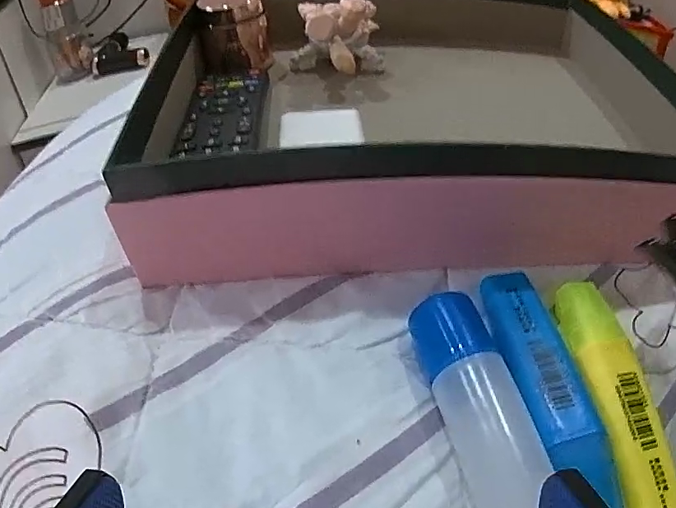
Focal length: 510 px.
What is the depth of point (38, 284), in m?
0.200
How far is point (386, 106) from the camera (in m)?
0.270
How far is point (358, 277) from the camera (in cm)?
19.9
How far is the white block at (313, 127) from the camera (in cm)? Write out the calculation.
True size ≈ 3.8 cm
Edge pixels: (279, 130), (362, 125)
Apparent size = √((362 - 279)² + (130 - 125)²) = 83 px
Depth = focal length · true size / apparent size = 510 · 3.8 / 83 = 23.3 cm
